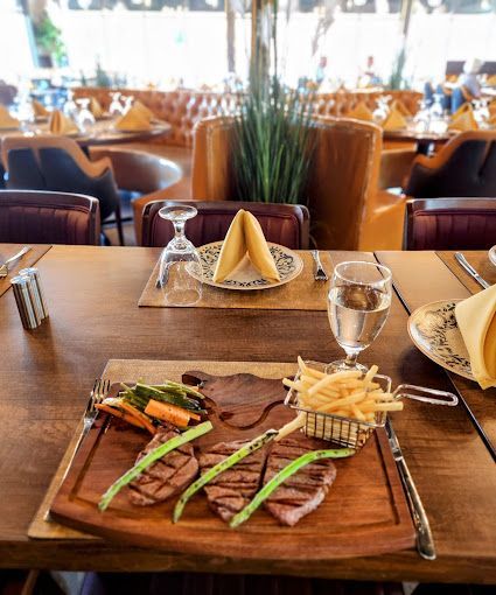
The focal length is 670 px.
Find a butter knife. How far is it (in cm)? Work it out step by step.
Pixel: (412, 499)
Endpoints: (388, 418), (432, 559)
Size in the image = sqrt((432 - 388)^2 + (559 - 418)^2) = 148 px
True size ≈ 16.1 cm
Distance from the camera = focal length * true size / size in the image = 670 * 16.1 / 148 = 72.9 cm
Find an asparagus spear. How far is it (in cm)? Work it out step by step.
Pixel: (284, 477)
Endpoints: (229, 524), (350, 448)
Size in the image = sqrt((350 - 229)^2 + (524 - 448)^2) = 143 px
True size ≈ 15.7 cm
Distance from the camera = focal length * true size / size in the image = 670 * 15.7 / 143 = 73.6 cm
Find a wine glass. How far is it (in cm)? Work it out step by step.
Pixel: (357, 308)
Endpoints: (347, 369), (365, 263)
Size in the image = sqrt((365 - 347)^2 + (369 - 263)^2) = 108 px
True size ≈ 14.8 cm
Distance from the camera = focal length * true size / size in the image = 670 * 14.8 / 108 = 91.8 cm
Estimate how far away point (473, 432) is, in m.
0.87
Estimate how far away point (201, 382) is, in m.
0.93
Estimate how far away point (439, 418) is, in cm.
89.0
